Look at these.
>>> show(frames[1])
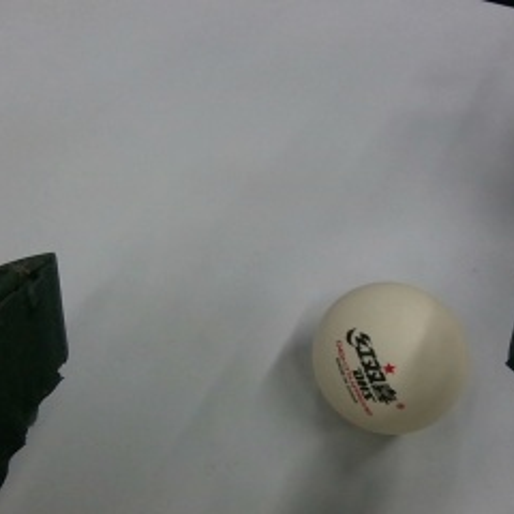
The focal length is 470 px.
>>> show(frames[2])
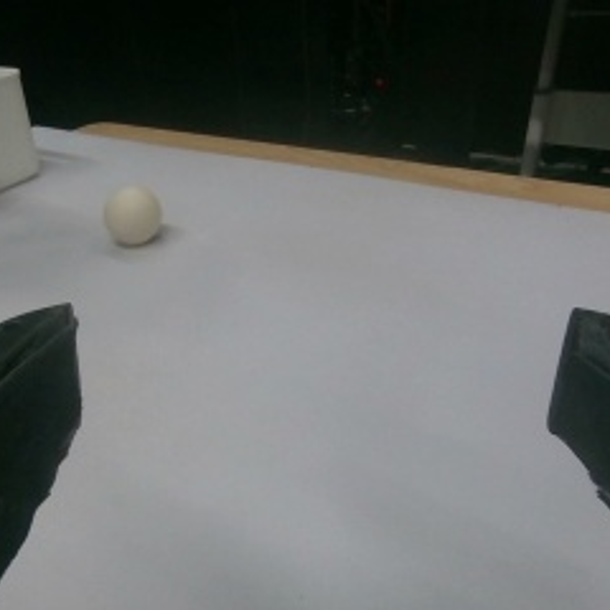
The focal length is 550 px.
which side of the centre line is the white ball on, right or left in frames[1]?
Right

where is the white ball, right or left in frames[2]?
Left

